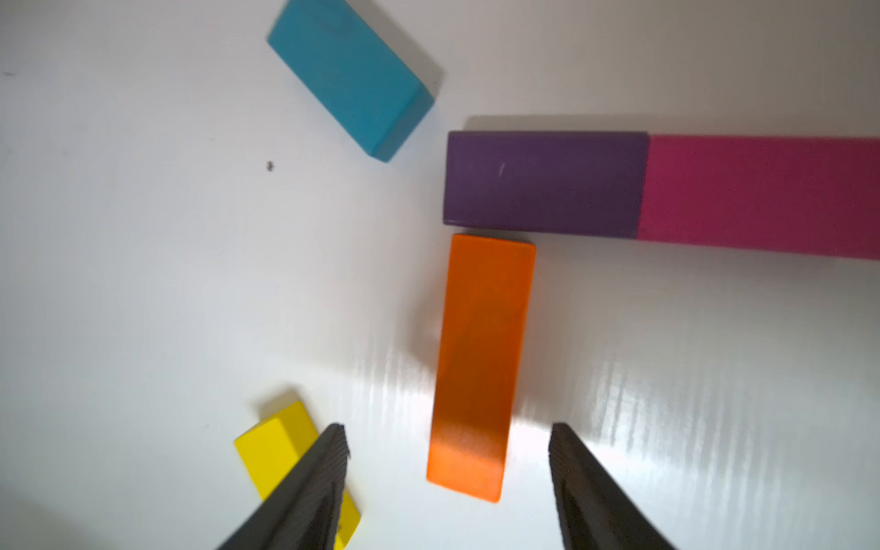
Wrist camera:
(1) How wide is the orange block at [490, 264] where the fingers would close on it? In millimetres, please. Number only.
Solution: 26
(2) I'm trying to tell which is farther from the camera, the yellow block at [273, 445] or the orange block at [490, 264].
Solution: yellow block
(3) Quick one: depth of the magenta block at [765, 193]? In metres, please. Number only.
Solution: 0.081
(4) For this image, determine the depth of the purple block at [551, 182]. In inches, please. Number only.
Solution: 3.6
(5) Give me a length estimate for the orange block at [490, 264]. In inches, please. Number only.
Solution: 3.3
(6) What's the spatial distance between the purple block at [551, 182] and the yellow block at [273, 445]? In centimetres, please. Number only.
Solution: 14.3
